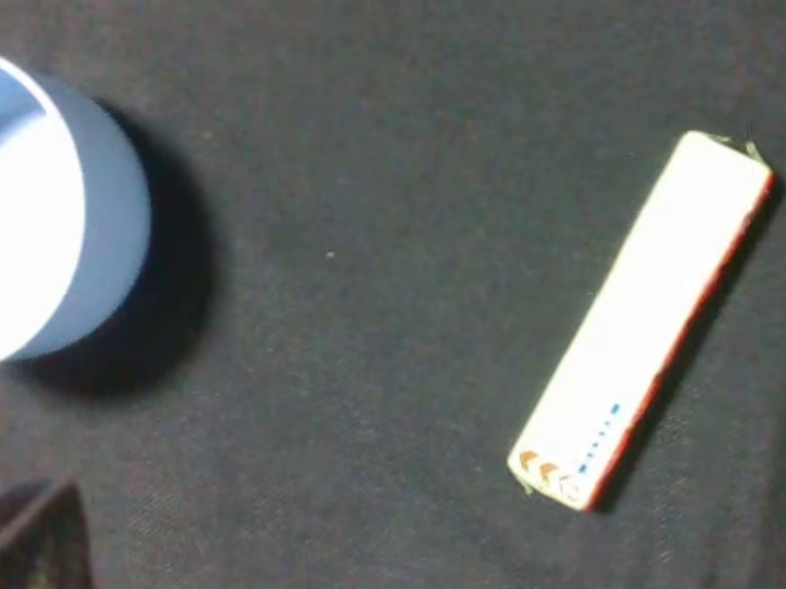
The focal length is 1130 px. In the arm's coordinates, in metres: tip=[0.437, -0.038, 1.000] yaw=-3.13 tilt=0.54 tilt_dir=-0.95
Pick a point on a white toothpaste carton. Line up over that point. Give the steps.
White toothpaste carton: pixel (645, 323)
Going straight down, the gripper lands at: (723, 385)
Gap right in the picture ~ -0.023 m
Gap up in the picture ~ 0.020 m
Picture right, in the arm's axes = (cos(yaw), sin(yaw)) = (cos(-3.13), sin(-3.13)) = (-1.000, -0.012)
Picture up, in the arm's axes = (-sin(yaw), cos(yaw)) = (0.012, -1.000)
Move = gap right * picture right + gap up * picture up = -0.023 * (-1.000, -0.012) + 0.020 * (0.012, -1.000) = (0.023, -0.020) m
Goal = tip + move = (0.437, -0.038) + (0.023, -0.020) = (0.460, -0.058) m
Distance to move = sqrt(0.023**2 + (-0.020)**2) = 0.030 m
Lined up before moving (within 0.02 m)? 0.030 >= 0.02, so no
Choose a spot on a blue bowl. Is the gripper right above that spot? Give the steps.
Blue bowl: pixel (116, 217)
Going straight down, the gripper lands at: (723, 385)
Gap right in the picture ~ -0.204 m
Gap up in the picture ~ 0.057 m
Picture right, in the arm's axes = (cos(yaw), sin(yaw)) = (cos(-3.13), sin(-3.13)) = (-1.000, -0.012)
Picture up, in the arm's axes = (-sin(yaw), cos(yaw)) = (0.012, -1.000)
Move = gap right * picture right + gap up * picture up = -0.204 * (-1.000, -0.012) + 0.057 * (0.012, -1.000) = (0.205, -0.055) m
Goal = tip + move = (0.437, -0.038) + (0.205, -0.055) = (0.642, -0.093) m
Distance to move = sqrt(0.205**2 + (-0.055)**2) = 0.212 m
Lined up (within 0.02 m)? 0.212 >= 0.02, so no
